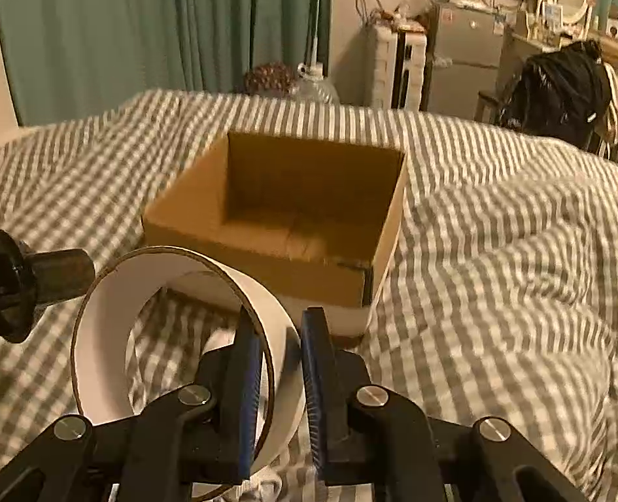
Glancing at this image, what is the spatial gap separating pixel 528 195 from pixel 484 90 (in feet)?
6.012

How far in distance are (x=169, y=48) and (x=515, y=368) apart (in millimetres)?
2360

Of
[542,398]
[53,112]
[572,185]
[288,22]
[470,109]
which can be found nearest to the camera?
[542,398]

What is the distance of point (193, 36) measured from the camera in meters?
2.132

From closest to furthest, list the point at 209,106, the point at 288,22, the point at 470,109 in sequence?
the point at 209,106 → the point at 470,109 → the point at 288,22

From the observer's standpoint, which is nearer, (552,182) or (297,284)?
(297,284)

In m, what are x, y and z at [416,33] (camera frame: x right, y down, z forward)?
(0.556, -1.070, 1.753)

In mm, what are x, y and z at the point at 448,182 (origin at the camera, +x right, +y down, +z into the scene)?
(207, -97, 567)

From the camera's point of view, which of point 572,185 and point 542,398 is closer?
point 542,398

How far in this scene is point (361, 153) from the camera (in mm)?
443

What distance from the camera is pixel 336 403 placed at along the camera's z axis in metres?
0.077

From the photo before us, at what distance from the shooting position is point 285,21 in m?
2.221

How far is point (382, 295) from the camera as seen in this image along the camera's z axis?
16.51 inches

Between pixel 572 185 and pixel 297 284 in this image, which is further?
pixel 572 185

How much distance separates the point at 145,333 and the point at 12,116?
0.853 m

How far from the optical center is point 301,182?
48.8 centimetres

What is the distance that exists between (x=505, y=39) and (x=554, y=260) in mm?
2150

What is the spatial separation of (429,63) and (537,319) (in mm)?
1947

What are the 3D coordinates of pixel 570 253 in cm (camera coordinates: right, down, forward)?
(31.0, 1.1, 40.5)

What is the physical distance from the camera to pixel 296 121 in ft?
2.202

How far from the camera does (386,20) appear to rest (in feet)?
6.239

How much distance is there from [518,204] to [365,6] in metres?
2.087

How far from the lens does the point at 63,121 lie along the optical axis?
1.118 metres
